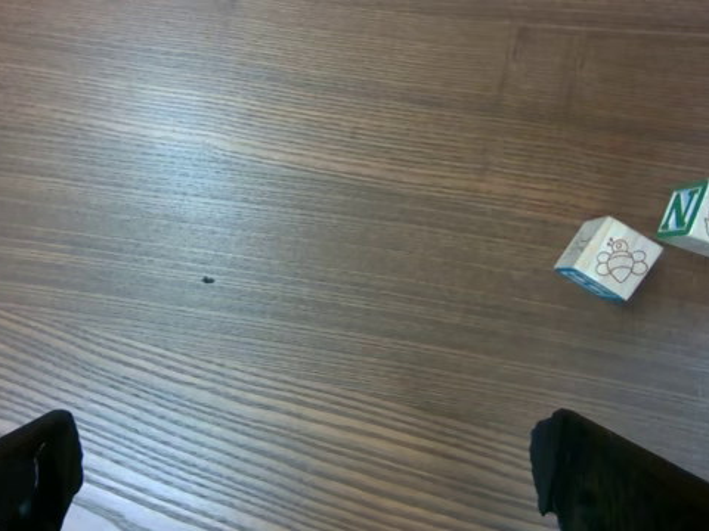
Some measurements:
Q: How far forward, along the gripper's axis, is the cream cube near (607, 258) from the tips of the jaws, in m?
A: about 0.136 m
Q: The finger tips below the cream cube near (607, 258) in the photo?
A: yes
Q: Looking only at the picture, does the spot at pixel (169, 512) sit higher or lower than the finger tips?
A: lower
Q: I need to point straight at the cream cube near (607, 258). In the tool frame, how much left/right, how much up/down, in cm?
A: 14.0 cm to the right and 2.4 cm down
